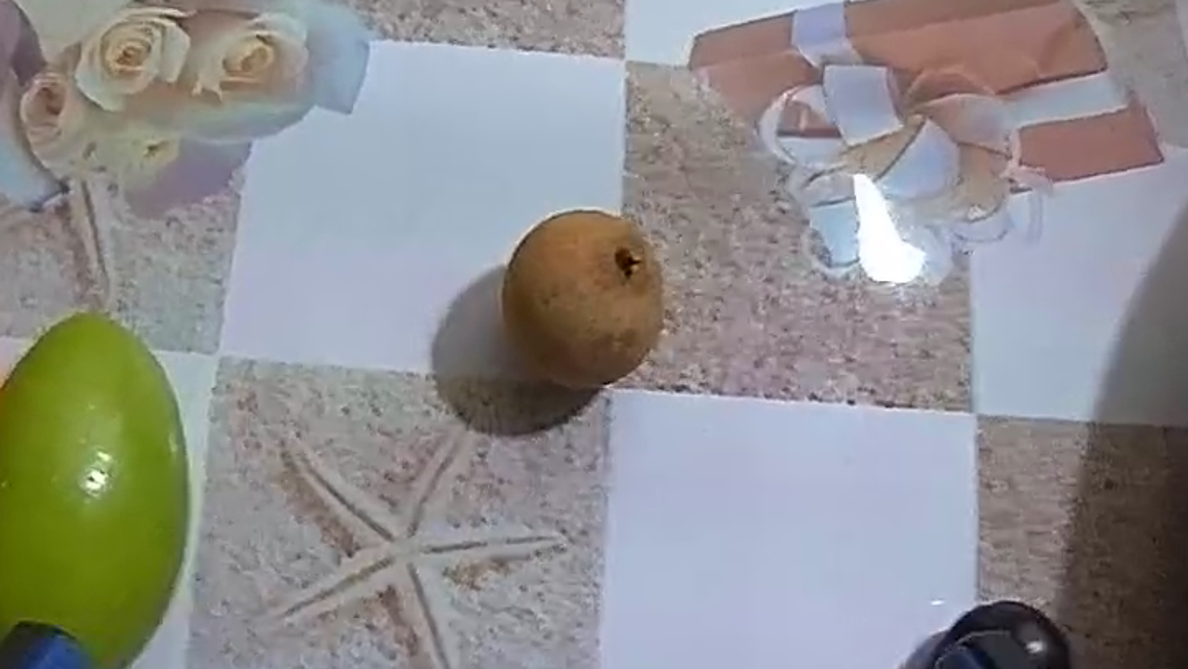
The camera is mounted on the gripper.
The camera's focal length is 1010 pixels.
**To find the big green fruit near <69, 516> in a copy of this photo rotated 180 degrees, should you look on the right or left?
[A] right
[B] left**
A

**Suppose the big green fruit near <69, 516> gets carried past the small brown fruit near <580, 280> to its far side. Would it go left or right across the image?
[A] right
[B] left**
A

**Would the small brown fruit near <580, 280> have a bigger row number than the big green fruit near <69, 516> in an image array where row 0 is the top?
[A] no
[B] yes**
A

